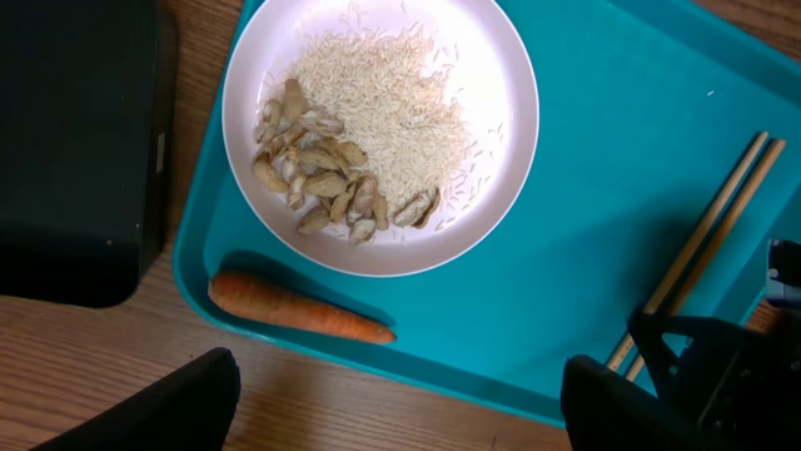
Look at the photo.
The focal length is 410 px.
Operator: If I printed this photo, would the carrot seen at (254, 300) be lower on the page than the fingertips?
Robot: no
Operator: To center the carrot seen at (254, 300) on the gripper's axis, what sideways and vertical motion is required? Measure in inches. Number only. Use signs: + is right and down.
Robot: [-3.7, 3.3]
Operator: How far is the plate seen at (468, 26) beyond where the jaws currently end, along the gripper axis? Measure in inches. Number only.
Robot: 7.7
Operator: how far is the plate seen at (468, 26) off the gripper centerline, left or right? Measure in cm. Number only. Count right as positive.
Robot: 4.0
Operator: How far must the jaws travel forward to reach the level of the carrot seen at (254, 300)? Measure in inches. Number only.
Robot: 5.5
